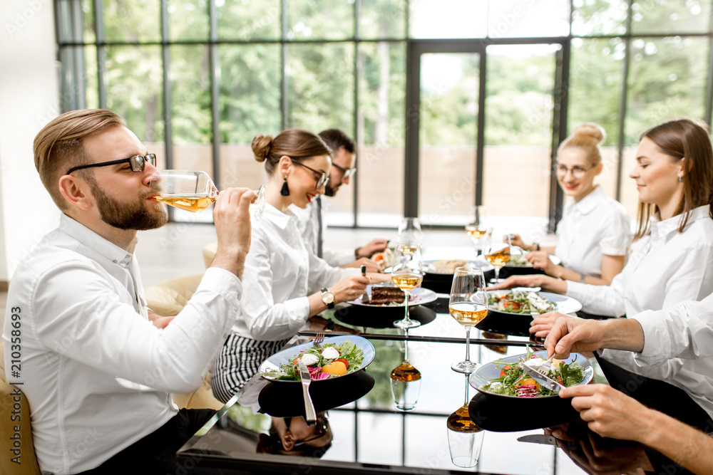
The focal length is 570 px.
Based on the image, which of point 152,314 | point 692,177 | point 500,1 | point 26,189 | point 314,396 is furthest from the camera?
point 500,1

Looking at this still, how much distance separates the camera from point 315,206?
10.4ft

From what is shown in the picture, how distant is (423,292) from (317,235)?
3.72ft

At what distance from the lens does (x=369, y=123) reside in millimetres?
8281

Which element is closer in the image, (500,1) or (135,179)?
(135,179)

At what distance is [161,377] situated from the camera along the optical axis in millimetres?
1166

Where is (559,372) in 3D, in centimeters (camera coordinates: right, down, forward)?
(47, 31, 132)

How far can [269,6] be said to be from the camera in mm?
8008

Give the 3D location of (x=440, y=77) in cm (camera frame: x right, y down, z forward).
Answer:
(117, -224, 795)

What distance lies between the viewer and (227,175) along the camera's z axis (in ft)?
28.6

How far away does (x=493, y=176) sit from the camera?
27.3ft

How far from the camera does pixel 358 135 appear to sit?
27.4 feet

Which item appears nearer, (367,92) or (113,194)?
(113,194)

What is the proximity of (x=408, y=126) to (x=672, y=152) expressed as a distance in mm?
6148

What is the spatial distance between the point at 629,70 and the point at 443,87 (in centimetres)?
243

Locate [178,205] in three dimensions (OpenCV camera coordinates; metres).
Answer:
(-0.45, -0.08, 1.43)

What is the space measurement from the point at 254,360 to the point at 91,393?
80 centimetres

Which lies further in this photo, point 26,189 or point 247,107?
point 247,107

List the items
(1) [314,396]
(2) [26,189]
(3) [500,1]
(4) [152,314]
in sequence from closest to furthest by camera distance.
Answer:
(1) [314,396]
(4) [152,314]
(2) [26,189]
(3) [500,1]

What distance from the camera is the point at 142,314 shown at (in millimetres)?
1580

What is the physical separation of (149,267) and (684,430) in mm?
5868

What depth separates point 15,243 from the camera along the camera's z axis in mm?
5805

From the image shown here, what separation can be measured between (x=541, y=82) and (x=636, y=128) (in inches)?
55.2
